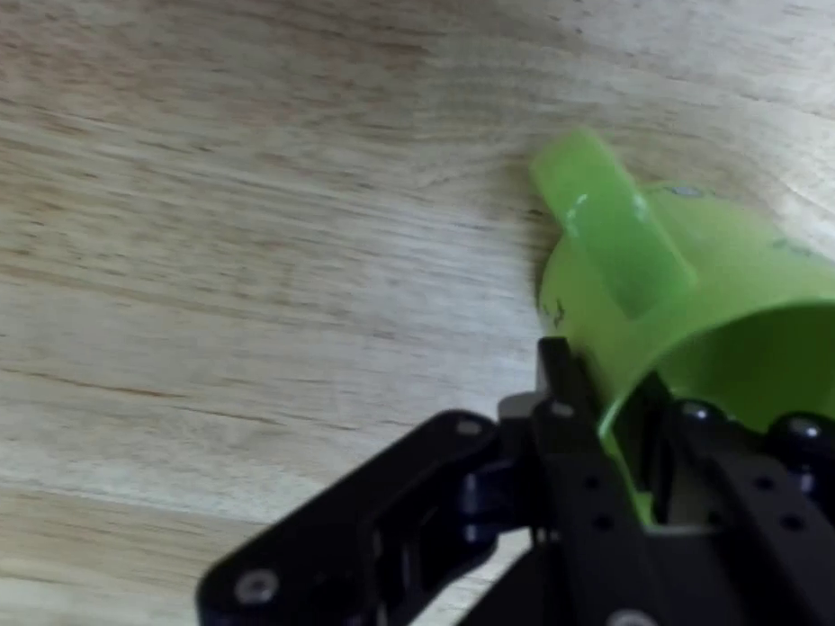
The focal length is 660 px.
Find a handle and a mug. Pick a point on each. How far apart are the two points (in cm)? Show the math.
Handle: at (648, 254), depth ≈ 14.8 cm
Mug: at (688, 296), depth ≈ 14.3 cm
Offset across the image ≈ 1.2 cm
Depth offset = 14.8 − 14.3 = 0.5 cm
Straight-line distance = √(offset across the image² + depth offset²) = √(1.2² + 0.5²) = 1.3 cm
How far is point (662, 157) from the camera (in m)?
0.21
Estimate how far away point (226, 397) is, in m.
0.25
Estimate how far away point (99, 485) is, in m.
0.26
